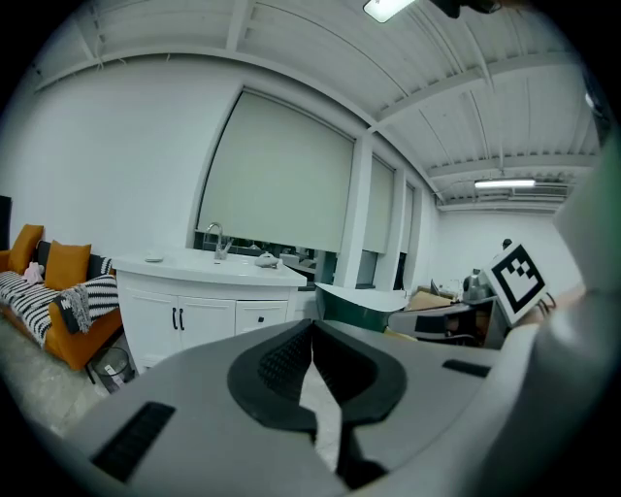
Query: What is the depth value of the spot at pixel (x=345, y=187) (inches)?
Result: 71.5 in.
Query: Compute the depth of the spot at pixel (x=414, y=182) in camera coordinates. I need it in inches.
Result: 99.5 in.
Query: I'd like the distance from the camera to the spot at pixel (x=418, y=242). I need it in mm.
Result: 2553 mm.
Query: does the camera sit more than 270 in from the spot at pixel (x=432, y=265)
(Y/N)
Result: N.
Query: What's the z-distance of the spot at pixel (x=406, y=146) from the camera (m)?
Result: 1.960 m.
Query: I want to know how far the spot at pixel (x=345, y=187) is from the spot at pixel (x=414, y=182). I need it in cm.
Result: 194.5 cm.
